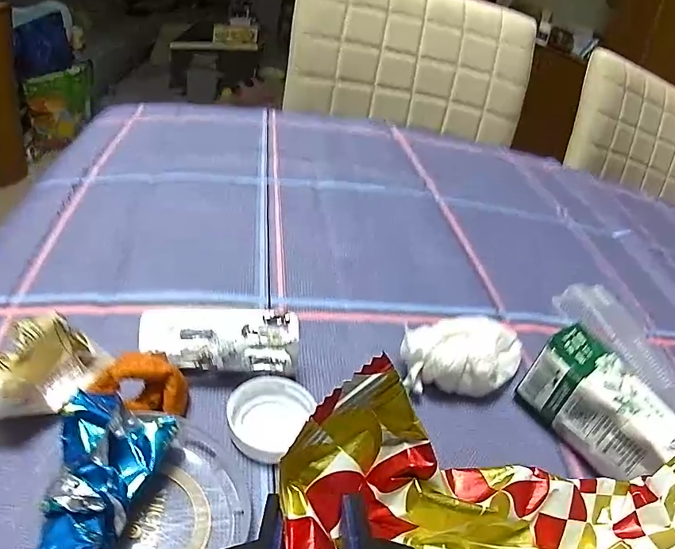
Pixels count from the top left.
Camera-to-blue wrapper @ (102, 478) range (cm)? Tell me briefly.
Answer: It's 14.3 centimeters away.
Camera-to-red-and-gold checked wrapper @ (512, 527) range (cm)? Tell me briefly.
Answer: It's 13.1 centimeters away.
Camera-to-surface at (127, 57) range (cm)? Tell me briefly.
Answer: It's 340.4 centimeters away.
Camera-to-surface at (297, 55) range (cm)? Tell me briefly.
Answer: It's 70.0 centimeters away.
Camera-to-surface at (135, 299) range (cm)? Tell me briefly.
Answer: It's 26.2 centimeters away.
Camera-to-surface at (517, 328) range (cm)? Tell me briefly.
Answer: It's 30.3 centimeters away.
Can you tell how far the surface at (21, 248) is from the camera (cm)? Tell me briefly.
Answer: Its depth is about 28.9 centimeters.
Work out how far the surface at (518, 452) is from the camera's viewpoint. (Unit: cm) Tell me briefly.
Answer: 22.0 centimeters from the camera.
